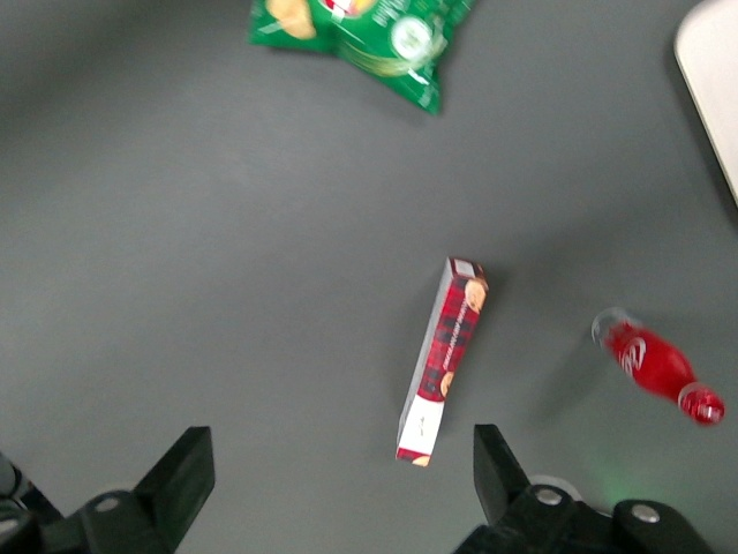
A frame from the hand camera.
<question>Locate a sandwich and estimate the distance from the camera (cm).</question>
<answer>I can't spot any sandwich.</answer>
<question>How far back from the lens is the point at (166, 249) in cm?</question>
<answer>57.0 cm</answer>
